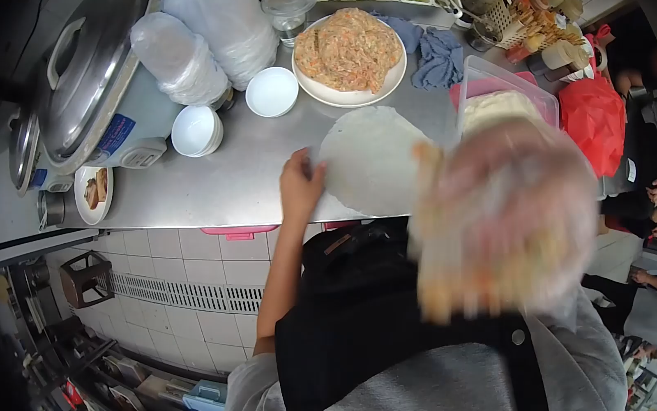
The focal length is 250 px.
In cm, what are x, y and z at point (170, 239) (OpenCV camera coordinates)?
(-104.3, 22.6, 140.9)

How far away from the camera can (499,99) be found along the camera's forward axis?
42.5 centimetres

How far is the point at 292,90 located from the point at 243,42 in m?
0.139

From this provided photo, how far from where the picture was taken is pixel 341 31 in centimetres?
37.7

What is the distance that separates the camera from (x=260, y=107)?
45.9cm

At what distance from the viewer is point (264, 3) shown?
0.342 meters

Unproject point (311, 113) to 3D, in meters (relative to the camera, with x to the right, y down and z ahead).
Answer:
(-0.039, -0.198, 0.520)

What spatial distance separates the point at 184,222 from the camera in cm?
53.4

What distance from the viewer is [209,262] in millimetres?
1389

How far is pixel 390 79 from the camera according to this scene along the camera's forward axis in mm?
473

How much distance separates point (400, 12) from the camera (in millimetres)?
446

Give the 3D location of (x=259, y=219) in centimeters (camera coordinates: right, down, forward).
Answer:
(-14.4, 3.0, 51.5)

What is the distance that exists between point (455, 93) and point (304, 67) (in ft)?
1.089

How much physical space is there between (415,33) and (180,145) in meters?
0.565

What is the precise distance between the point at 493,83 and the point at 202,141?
0.669 meters

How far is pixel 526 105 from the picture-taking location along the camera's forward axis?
0.407 metres
